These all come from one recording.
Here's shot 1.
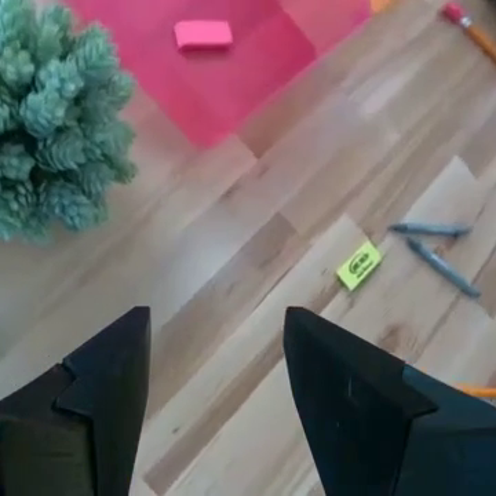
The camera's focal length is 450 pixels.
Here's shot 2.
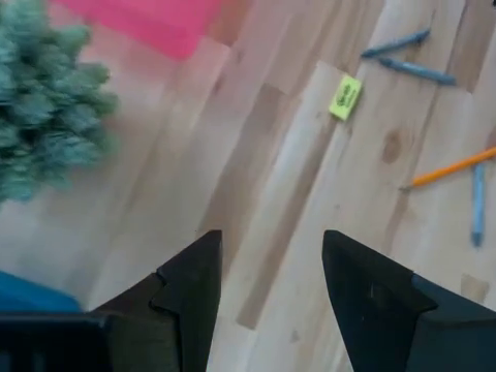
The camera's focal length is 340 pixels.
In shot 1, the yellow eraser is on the right.
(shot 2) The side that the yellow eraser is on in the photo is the right.
